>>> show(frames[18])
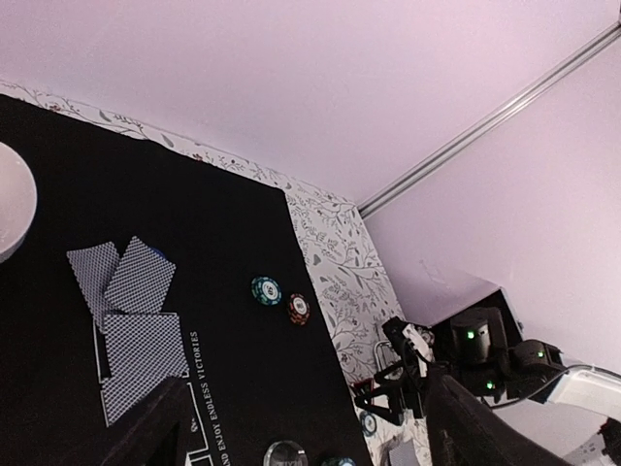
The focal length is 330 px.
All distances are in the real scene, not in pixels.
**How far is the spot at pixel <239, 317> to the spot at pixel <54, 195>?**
Around 26.0 centimetres.

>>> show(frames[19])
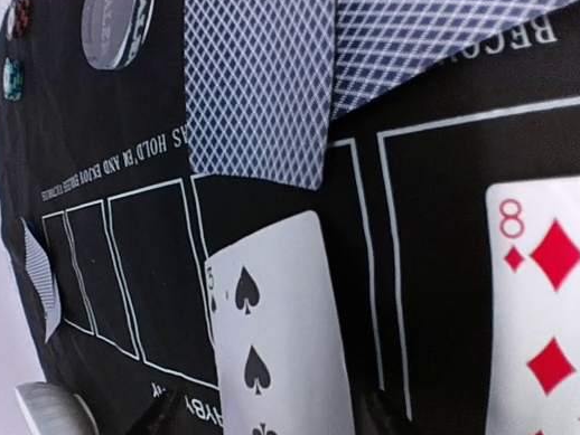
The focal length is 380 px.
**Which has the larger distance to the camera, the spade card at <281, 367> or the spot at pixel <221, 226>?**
The spot at pixel <221, 226>.

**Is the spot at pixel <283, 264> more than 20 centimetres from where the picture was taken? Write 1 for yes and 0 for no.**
0

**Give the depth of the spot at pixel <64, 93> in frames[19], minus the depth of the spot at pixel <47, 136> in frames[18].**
-8.8 centimetres.

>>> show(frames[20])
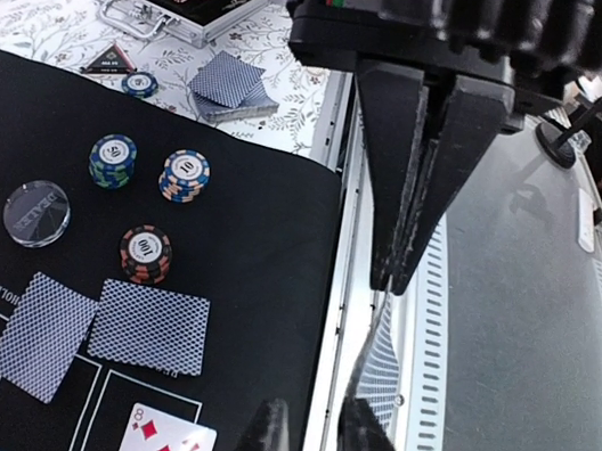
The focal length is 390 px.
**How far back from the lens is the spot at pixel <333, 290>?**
Around 33.9 centimetres.

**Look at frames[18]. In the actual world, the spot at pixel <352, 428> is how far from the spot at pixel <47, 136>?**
Around 56.0 centimetres.

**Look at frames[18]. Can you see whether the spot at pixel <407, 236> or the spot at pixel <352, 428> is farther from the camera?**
The spot at pixel <407, 236>.

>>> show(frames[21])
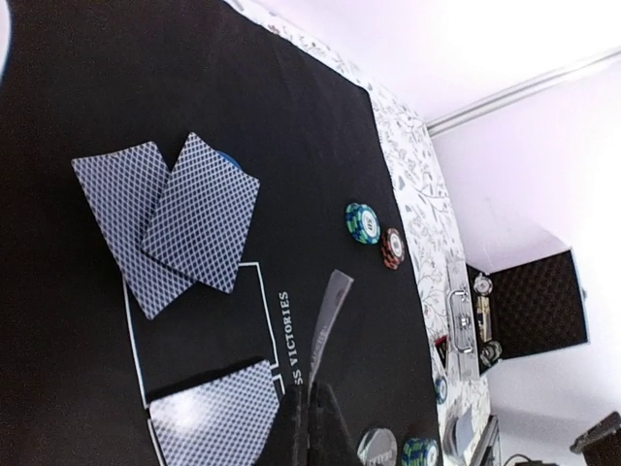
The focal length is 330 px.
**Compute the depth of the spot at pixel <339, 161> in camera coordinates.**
Around 33.9 centimetres.

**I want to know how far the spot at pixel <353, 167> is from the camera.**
Around 36.1 centimetres.

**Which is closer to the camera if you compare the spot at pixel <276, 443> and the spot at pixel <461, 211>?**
The spot at pixel <276, 443>.

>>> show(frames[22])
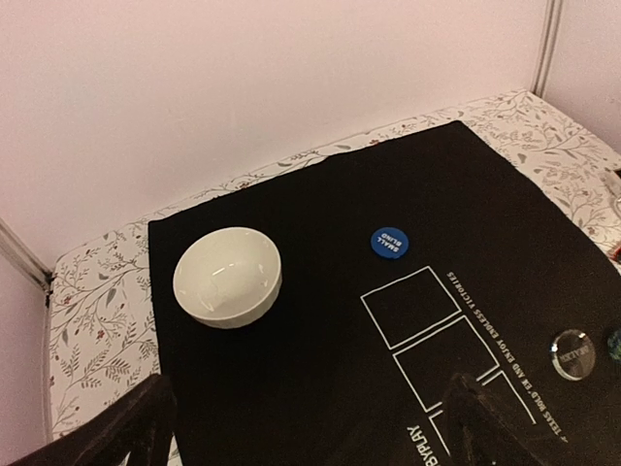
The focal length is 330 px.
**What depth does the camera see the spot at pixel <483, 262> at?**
Around 37.3 centimetres.

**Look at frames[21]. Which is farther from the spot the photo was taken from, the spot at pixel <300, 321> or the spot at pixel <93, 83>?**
The spot at pixel <300, 321>.

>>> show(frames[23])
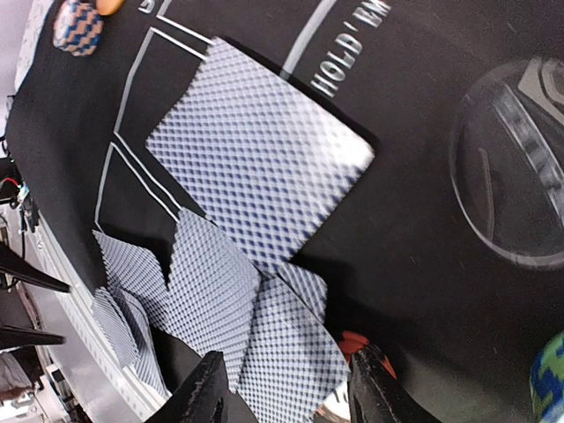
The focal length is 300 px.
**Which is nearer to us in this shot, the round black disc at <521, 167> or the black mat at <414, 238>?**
The round black disc.

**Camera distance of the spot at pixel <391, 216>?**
Around 9.4 centimetres.

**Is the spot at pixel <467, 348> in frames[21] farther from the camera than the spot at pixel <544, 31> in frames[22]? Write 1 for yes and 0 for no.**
0

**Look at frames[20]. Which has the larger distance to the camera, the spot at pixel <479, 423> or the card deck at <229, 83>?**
The card deck at <229, 83>.

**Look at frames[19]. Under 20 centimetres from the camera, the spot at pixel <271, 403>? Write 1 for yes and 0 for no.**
1

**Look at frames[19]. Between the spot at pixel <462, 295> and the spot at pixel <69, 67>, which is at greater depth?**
The spot at pixel <69, 67>.

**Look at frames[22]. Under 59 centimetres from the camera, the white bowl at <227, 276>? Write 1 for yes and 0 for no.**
1

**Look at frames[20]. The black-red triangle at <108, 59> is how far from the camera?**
Around 38.2 centimetres.

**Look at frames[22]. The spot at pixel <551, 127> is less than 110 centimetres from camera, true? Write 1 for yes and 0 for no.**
1

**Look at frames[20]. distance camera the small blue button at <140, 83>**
Around 38.2 centimetres.

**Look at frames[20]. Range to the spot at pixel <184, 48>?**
Around 44.1 centimetres.

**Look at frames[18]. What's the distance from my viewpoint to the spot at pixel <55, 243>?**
Around 25.8 centimetres.

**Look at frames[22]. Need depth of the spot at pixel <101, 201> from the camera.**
Around 45.4 centimetres.

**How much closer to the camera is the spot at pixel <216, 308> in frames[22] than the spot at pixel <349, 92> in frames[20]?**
14.5 centimetres.

